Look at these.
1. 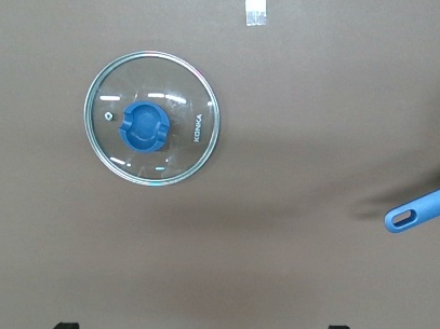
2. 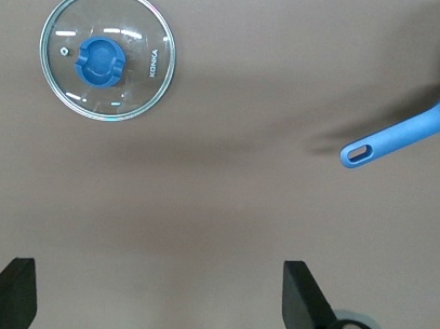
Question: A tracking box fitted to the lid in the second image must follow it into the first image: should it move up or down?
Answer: down

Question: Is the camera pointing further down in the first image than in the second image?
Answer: no

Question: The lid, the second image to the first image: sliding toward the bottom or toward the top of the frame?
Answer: toward the bottom

